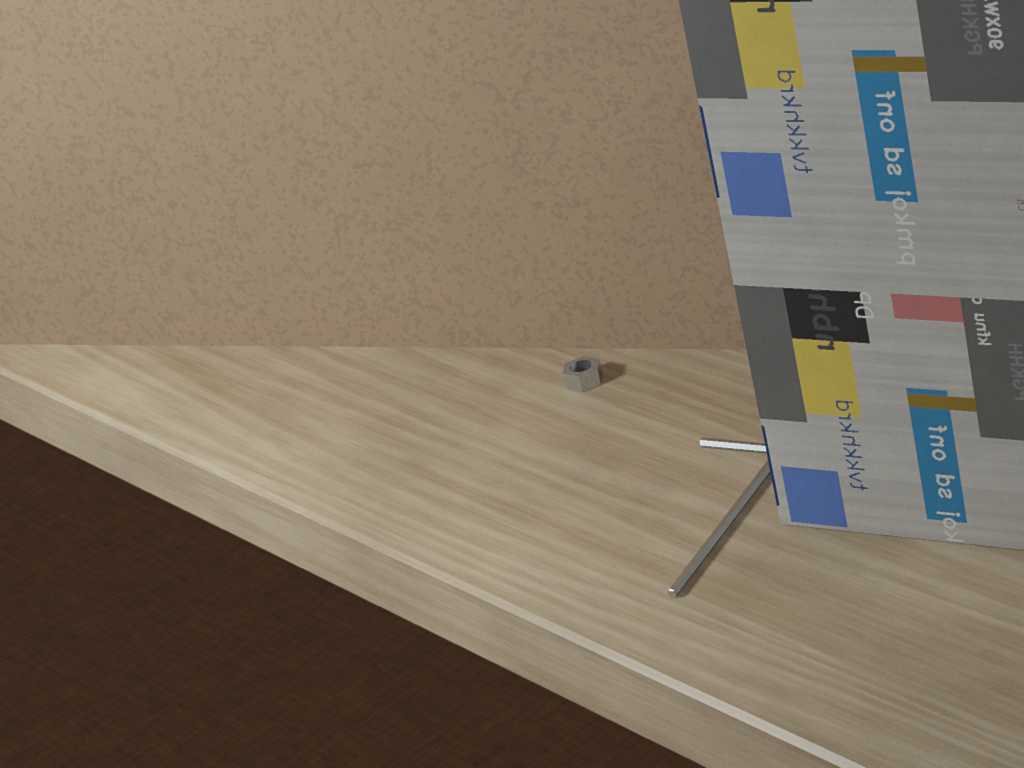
### The spot at (21, 606): how much farther than the spot at (397, 116)? A rough figure will do.
Roughly 67 inches.

### Estimate depth: the spot at (241, 77). A rough figure will do.
Roughly 37 inches.

### depth of the hex key at (731, 512)
A rough figure will do.
Roughly 32 inches.

### What's the depth of the spot at (585, 316) in this frame? A rough figure will do.
Roughly 36 inches.

### I'd like the distance from the camera to the nut at (582, 374). A rough figure will do.
Roughly 36 inches.

### What depth does the camera see the spot at (757, 737) at? A rough figure will do.
Roughly 28 inches.

### Give the depth of the spot at (597, 56) relative to the camera. A rough figure will do.
Roughly 34 inches.

### Tell me the distance from the viewpoint to the spot at (520, 595). A rough figure will do.
Roughly 31 inches.

